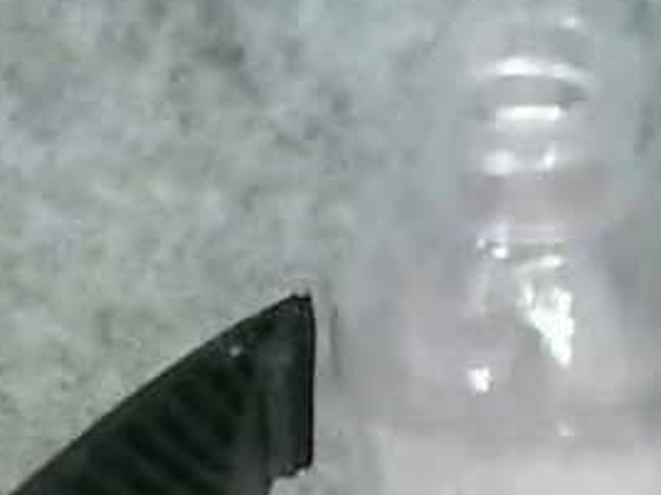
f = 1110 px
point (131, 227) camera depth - 6.0 inches
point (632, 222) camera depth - 5.3 inches
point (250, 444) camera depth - 4.5 inches
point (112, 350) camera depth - 6.6 inches
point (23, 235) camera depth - 6.2 inches
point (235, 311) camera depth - 6.3 inches
